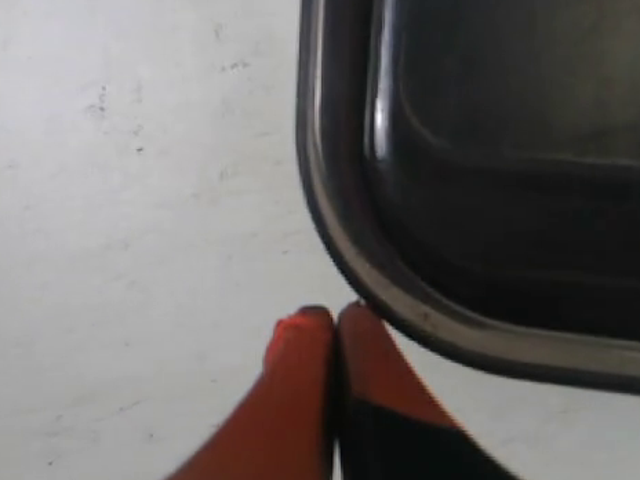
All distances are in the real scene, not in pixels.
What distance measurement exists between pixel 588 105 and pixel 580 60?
0.039ft

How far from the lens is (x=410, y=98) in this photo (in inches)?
6.80

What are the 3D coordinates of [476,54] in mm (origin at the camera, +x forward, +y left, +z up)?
(168, -40, 47)

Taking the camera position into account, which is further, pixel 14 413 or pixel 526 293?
pixel 14 413

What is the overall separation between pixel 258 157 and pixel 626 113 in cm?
9.6

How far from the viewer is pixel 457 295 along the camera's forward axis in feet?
0.618

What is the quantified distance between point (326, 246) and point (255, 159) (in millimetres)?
30

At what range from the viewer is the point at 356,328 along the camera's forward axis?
0.106 meters

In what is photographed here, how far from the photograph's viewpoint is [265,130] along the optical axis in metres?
0.178

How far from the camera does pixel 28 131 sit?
0.182 m

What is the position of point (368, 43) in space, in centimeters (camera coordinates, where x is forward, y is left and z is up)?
(16.8, -1.2, 5.0)

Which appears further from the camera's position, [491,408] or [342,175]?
[491,408]

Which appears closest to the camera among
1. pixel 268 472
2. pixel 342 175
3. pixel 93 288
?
pixel 268 472

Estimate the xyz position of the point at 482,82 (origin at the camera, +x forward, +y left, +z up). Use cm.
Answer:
(17.0, -4.1, 4.0)

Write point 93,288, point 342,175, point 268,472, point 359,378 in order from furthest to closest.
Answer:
1. point 93,288
2. point 342,175
3. point 359,378
4. point 268,472

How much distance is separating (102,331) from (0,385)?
0.038 m

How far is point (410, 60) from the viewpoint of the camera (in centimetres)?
16.9

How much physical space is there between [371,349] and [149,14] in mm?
113

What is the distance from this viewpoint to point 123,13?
16.9 cm

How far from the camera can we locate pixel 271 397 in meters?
0.088

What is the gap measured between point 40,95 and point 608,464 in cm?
19.3

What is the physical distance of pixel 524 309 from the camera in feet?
0.619
